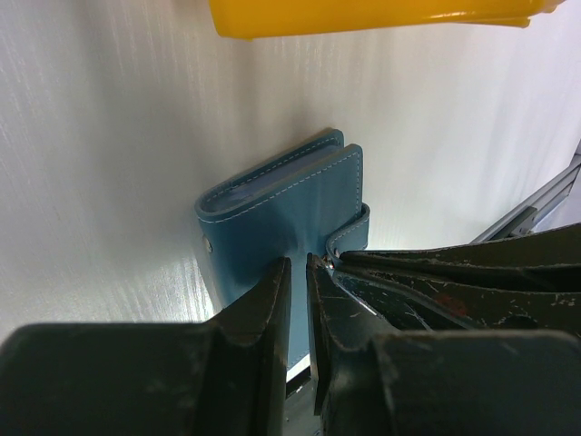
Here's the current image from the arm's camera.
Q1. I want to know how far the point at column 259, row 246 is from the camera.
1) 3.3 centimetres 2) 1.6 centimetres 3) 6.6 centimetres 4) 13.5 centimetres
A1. 4

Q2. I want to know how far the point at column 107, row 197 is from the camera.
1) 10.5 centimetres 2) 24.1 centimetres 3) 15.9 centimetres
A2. 1

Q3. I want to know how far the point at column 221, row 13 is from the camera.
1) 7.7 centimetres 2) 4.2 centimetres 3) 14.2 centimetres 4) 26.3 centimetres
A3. 1

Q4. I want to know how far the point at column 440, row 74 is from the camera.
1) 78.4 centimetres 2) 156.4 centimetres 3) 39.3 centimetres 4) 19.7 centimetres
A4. 4

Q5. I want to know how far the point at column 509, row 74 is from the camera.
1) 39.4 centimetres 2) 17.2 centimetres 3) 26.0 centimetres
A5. 3

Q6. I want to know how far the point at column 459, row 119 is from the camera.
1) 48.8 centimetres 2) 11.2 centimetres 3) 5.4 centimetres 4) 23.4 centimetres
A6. 4

